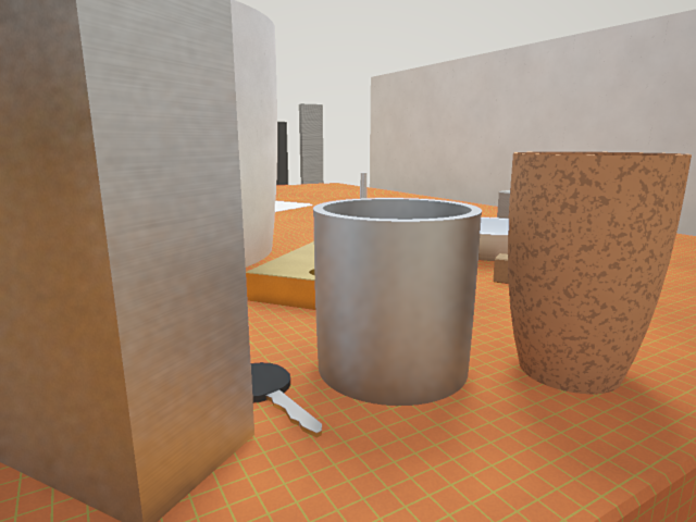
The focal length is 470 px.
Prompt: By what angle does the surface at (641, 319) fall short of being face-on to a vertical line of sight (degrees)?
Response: 81 degrees

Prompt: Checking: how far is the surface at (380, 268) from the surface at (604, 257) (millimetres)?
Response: 79 millimetres

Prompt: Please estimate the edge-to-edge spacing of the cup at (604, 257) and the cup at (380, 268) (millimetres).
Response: 13 millimetres

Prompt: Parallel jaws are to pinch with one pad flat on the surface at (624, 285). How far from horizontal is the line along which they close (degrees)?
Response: 5 degrees

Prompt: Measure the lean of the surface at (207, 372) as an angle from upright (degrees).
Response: 0 degrees

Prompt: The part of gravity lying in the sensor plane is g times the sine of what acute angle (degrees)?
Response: 76 degrees

